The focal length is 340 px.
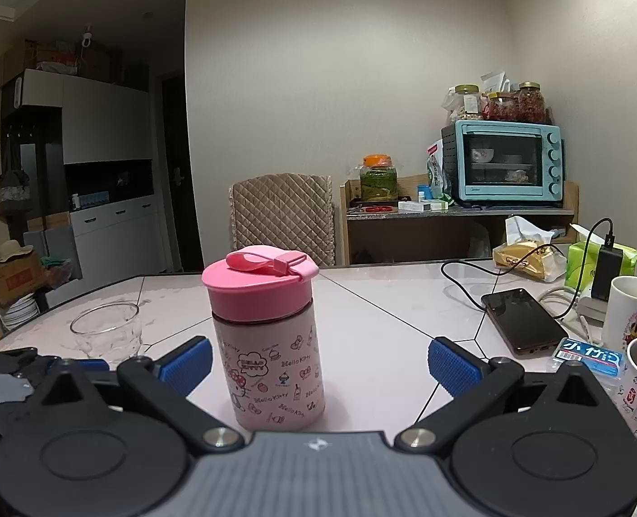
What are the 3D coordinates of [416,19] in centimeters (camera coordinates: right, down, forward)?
(43.2, -106.2, 116.4)

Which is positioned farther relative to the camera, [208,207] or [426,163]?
[208,207]

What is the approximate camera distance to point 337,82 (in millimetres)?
1294

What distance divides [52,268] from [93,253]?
1.330ft

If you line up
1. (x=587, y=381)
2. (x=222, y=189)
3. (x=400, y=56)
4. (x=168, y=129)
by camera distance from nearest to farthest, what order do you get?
(x=587, y=381)
(x=400, y=56)
(x=222, y=189)
(x=168, y=129)

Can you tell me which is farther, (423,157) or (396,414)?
(423,157)

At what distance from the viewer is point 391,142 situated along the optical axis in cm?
132.2

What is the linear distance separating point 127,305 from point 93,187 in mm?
2684

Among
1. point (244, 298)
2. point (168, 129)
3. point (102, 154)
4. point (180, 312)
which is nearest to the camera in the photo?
point (244, 298)

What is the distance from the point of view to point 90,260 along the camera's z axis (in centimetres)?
210.0

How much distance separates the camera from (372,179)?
1.241m

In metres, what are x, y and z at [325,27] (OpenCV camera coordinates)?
(0.031, -1.025, 1.233)

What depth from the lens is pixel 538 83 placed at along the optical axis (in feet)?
3.356

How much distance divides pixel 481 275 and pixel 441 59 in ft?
3.653

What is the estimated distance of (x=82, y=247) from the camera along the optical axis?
2.022 metres

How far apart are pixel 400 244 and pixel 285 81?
860 mm

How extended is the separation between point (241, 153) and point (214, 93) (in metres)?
0.329

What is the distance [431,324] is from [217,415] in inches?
11.44

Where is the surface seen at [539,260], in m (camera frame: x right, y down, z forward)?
(0.394, 0.003, 0.505)

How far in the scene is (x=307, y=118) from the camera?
1.352 metres

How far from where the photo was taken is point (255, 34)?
1.278 meters

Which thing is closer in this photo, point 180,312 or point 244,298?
point 244,298

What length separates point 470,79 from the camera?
120.0 centimetres
